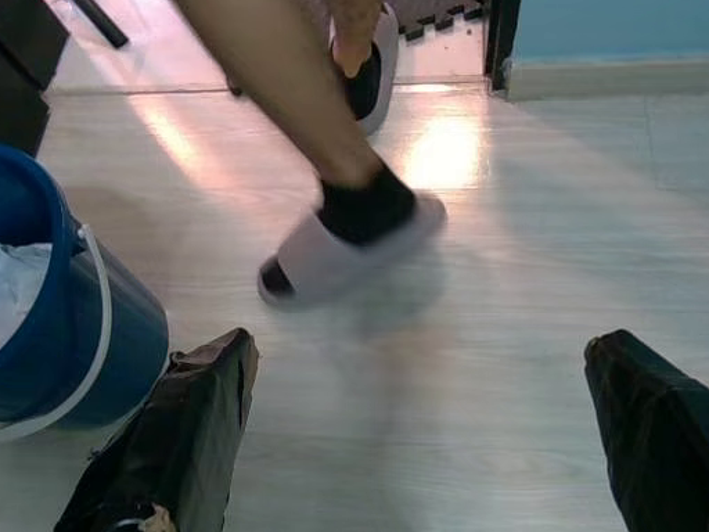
- how far between pixel <265, 288> and pixel <382, 142>
Use metres. Reply in plain English.
- The distance of pixel <265, 288> from pixel <382, 142> is about 0.273 m.
- Camera-to-pixel <15, 335> range, in metres? Reply in plain English.
- The distance from the camera to pixel <15, 335> is 0.470 m.
- Which is nearer in depth, pixel <45, 319> or pixel <265, 288>? Reply in plain English.
- Of pixel <45, 319> and pixel <265, 288>, the one in front from the camera's view is pixel <45, 319>.
- What distance is there between pixel <691, 394> and pixel <45, 319>, in metres? Reply in plain English.
- Measured point to point, pixel <691, 394> and pixel <45, 319> are 0.515 m apart.
- Please give distance of pixel <15, 335> from pixel <244, 230>. Use metres. Reply in plain English.
- A string stretched from pixel <15, 335> to pixel <244, 230> would measure 0.355 m.
- What's the z-distance of pixel <691, 394> from the camera, in metres? Reply in plain English.
- The depth of pixel <691, 394> is 0.074 m.
